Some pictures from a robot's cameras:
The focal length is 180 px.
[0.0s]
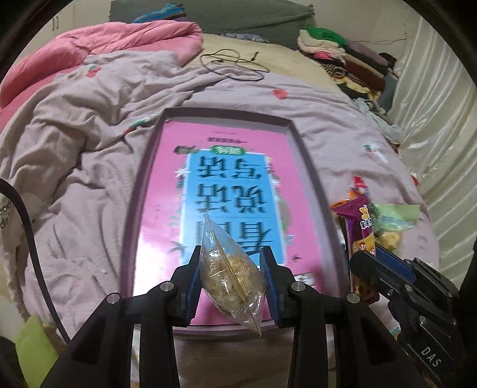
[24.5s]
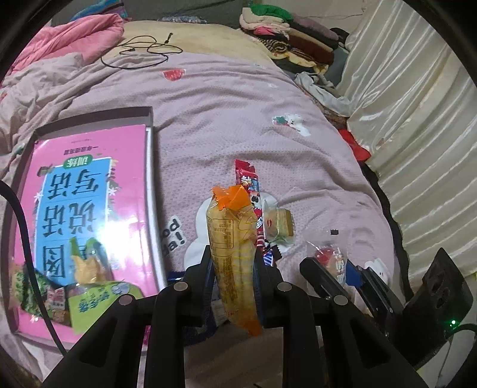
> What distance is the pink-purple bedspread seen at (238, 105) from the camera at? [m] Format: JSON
{"answer_m": 0.336}
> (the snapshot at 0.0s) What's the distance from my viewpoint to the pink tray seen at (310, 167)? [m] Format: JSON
{"answer_m": 0.250}
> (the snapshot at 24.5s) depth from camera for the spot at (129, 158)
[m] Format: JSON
{"answer_m": 0.207}
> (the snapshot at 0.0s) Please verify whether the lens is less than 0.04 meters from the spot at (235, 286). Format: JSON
{"answer": false}
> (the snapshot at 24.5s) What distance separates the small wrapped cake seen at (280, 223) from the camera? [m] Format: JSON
{"answer_m": 0.213}
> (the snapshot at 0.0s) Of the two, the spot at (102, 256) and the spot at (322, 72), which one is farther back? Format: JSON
{"answer": "spot at (322, 72)"}
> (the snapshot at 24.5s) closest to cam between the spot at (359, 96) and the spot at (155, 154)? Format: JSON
{"answer": "spot at (155, 154)"}
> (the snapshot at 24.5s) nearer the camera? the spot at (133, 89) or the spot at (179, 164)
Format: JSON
{"answer": "spot at (179, 164)"}
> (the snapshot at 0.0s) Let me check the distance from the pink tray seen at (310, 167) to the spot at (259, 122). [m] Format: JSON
{"answer_m": 0.124}
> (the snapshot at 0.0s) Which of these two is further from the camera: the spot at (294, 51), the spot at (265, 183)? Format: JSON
{"answer": "spot at (294, 51)"}
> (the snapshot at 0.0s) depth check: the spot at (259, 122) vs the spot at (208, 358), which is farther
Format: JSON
{"answer": "spot at (259, 122)"}
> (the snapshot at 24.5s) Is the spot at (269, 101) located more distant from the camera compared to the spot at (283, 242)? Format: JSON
{"answer": true}
